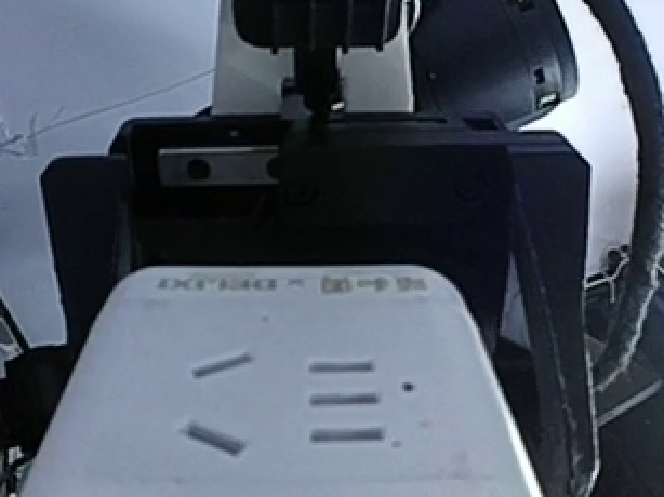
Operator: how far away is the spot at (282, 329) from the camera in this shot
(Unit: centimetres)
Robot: 9.6
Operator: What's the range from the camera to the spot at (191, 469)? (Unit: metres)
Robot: 0.073
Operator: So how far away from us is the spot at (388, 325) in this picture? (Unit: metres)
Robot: 0.097
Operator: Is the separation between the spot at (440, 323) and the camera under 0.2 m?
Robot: yes
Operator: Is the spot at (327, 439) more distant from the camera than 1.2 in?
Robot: yes
